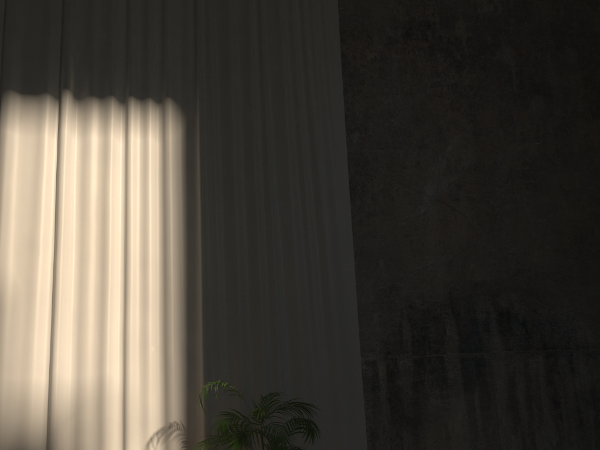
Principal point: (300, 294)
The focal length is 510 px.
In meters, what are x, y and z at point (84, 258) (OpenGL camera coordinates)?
(-2.13, 0.36, -5.10)

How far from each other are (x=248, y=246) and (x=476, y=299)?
8.61ft

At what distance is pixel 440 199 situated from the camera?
596 cm

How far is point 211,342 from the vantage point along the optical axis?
5145 mm

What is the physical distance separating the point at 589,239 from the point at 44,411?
246 inches

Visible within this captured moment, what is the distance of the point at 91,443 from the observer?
15.8ft

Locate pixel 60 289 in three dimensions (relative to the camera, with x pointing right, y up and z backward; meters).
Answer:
(-2.29, 0.05, -4.93)

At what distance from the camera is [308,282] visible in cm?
538

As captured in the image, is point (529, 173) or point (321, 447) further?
point (529, 173)

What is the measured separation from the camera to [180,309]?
5.15m

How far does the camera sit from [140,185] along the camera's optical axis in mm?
5310

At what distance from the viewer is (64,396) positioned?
4835 millimetres

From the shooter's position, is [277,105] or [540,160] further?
[540,160]

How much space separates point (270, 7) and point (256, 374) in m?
4.15

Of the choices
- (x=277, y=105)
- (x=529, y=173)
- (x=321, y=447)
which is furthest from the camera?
(x=529, y=173)

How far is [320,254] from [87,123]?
109 inches

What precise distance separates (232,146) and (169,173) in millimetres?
733

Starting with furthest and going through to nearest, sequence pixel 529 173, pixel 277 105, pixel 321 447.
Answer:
1. pixel 529 173
2. pixel 277 105
3. pixel 321 447

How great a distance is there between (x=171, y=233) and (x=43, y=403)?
201 cm

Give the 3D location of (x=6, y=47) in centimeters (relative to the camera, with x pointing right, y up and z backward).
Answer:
(-302, 254, -529)

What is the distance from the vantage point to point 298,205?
5523 millimetres

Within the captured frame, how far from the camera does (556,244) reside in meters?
6.08
